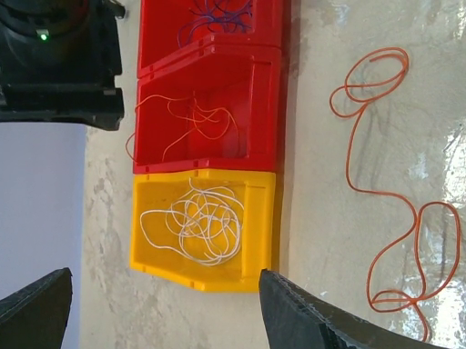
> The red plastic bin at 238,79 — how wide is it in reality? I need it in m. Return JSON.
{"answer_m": 0.117}
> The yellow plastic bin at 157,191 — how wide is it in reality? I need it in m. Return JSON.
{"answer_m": 0.120}
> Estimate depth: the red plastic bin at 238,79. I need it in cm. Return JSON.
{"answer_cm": 40.0}
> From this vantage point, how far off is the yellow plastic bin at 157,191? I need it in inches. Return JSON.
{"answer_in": 17.8}
